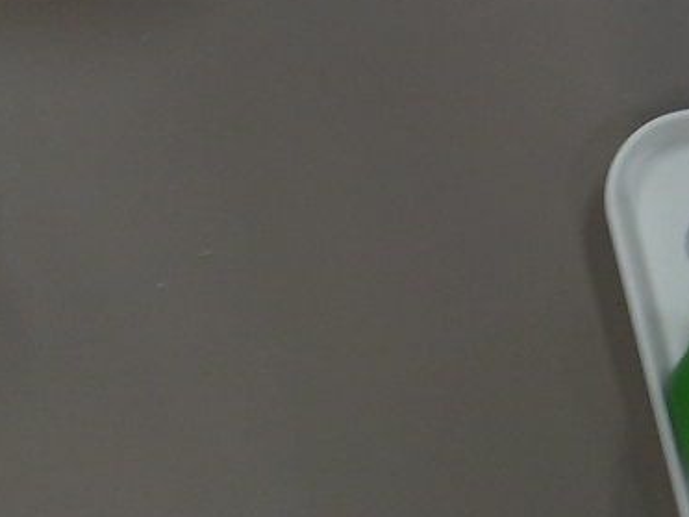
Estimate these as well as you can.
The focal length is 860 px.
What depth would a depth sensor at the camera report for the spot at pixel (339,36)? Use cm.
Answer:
34.8 centimetres
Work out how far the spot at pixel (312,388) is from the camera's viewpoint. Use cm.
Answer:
33.6 centimetres
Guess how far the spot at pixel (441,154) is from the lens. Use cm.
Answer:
33.9 centimetres
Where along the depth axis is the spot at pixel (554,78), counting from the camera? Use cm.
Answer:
33.6 centimetres
